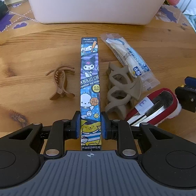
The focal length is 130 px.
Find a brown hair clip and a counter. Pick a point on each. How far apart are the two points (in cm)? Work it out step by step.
Brown hair clip: at (61, 85), depth ≈ 20.0 cm
Counter: at (4, 108), depth ≈ 18.4 cm
Gap in the image plane ≈ 11.2 cm
Depth gap = 20.0 - 18.4 = 1.6 cm
Distance = √(gap in the image plane² + depth gap²) = √(11.2² + 1.6²) = 11.3 cm
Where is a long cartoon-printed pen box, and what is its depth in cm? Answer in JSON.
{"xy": [90, 81], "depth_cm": 14.2}
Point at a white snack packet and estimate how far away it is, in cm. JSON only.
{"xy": [129, 63], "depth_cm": 21.0}
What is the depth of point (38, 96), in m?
0.197
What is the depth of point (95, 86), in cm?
14.0
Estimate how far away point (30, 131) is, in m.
0.085
